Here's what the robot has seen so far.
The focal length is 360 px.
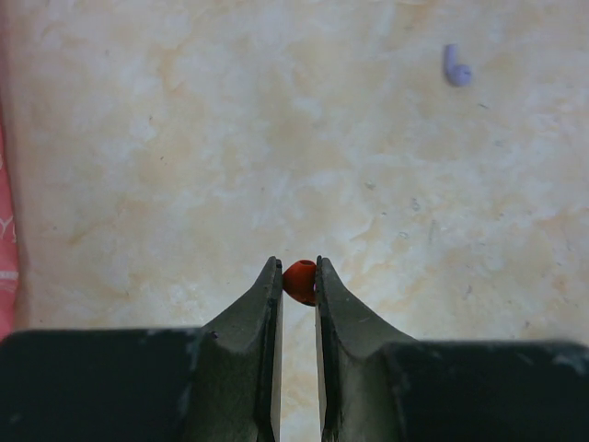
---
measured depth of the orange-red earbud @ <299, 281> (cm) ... 14.0
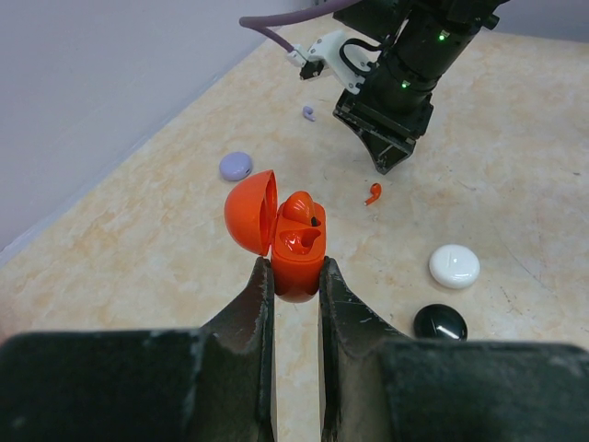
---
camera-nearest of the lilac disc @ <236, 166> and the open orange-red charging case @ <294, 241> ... open orange-red charging case
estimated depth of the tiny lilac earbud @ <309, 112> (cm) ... 59.0
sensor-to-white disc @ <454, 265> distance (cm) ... 36.8
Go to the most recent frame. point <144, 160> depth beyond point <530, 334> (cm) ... 27.4
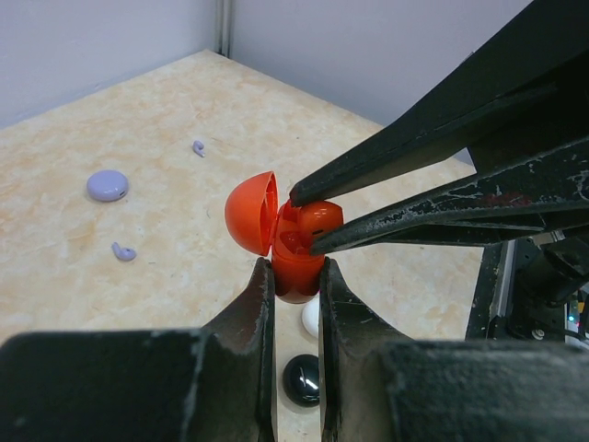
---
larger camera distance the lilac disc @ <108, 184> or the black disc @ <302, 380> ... lilac disc
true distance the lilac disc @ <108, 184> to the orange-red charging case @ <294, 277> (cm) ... 42.6
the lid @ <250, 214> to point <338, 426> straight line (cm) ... 7.3
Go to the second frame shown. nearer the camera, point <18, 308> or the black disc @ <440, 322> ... black disc @ <440, 322>
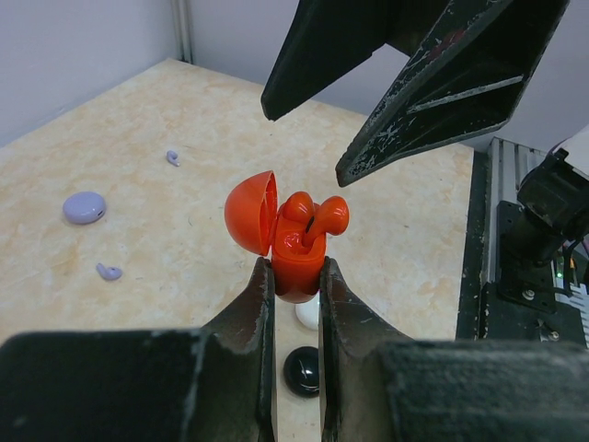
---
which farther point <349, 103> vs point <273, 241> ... point <349, 103>
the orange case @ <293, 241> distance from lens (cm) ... 13.4
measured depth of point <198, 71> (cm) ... 80.1
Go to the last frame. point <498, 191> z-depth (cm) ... 60.6
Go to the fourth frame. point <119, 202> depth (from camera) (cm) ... 49.8
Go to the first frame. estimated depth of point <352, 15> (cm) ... 27.1
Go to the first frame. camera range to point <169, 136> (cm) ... 28.0
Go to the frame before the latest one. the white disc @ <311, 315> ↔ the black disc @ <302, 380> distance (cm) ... 7.2
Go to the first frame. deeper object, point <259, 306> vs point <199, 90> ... point <199, 90>
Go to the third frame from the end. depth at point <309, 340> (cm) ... 7.1
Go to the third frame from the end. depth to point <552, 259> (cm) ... 37.2
